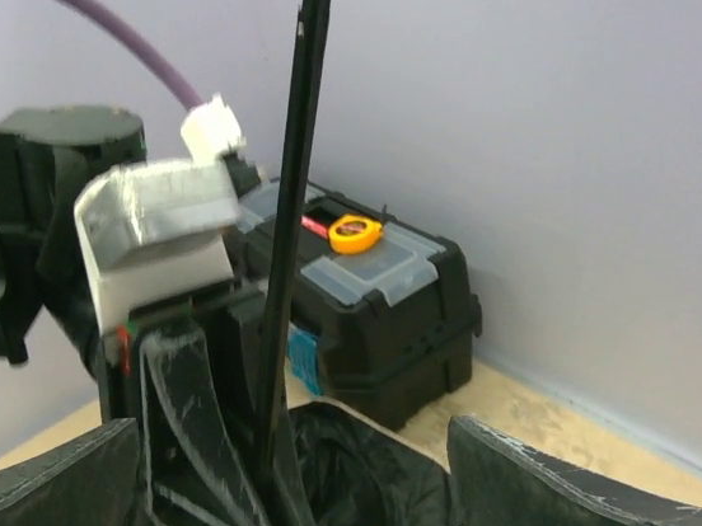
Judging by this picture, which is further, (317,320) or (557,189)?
(317,320)

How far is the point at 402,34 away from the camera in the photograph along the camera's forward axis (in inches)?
25.48

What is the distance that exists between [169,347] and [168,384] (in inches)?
0.52

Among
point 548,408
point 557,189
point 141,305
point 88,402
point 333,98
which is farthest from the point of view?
point 88,402

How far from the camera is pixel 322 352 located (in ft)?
2.029

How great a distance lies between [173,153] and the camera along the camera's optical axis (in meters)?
0.815

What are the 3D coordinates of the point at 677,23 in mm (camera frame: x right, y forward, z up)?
(248, 447, 183)

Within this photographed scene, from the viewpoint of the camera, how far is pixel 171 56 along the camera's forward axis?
76.6cm

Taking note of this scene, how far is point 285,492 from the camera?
211 mm

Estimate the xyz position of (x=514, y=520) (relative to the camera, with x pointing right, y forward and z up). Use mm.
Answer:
(29, 101, -46)

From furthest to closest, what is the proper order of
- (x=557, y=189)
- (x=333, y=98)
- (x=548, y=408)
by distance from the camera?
1. (x=333, y=98)
2. (x=548, y=408)
3. (x=557, y=189)

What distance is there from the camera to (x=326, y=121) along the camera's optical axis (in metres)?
0.813

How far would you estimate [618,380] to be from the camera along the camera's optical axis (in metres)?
0.631

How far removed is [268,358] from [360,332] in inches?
15.27

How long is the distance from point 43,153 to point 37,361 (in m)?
0.678

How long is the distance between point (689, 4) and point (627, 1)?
0.149 ft

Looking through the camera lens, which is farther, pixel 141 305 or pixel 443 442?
pixel 443 442

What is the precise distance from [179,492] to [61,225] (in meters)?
0.126

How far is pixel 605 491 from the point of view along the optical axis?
9.0 cm

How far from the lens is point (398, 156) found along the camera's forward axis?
0.734 metres

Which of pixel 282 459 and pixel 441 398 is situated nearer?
pixel 282 459

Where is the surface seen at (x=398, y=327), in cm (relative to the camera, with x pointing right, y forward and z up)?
(5.1, 61.2, -7.1)

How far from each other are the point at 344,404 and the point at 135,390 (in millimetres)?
475
